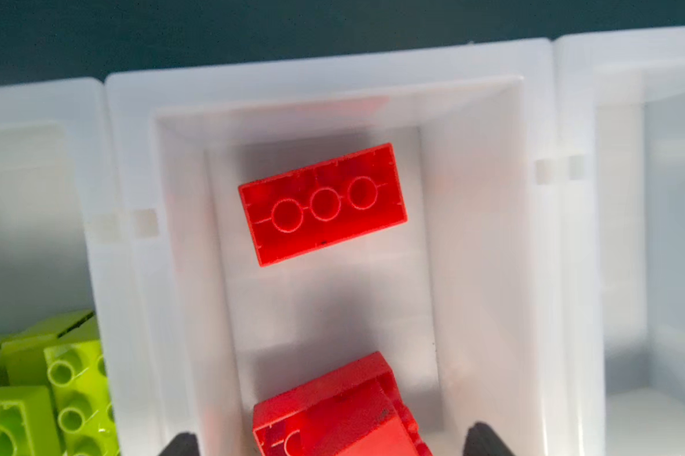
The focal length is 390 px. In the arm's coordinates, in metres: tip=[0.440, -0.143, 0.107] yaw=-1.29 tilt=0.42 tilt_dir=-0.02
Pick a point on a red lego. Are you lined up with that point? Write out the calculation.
Red lego: at (335, 200)
Where the gripper would land: (295, 326)
Error right in the picture ≈ 0.014 m
Error up in the picture ≈ 0.054 m
Picture right, in the arm's axes = (cos(yaw), sin(yaw)) = (cos(-1.29), sin(-1.29)) = (0.277, -0.961)
Picture up, in the arm's axes = (-sin(yaw), cos(yaw)) = (0.961, 0.277)
Move = error right · picture right + error up · picture up = 0.014 · (0.277, -0.961) + 0.054 · (0.961, 0.277) = (0.056, 0.002) m
Target = tip + move = (0.440, -0.143) + (0.056, 0.002) = (0.496, -0.141) m
Distance to move = √(0.056² + 0.002²) = 0.056 m
Lined up (within 0.02 m)? 0.056 ≥ 0.02, so no
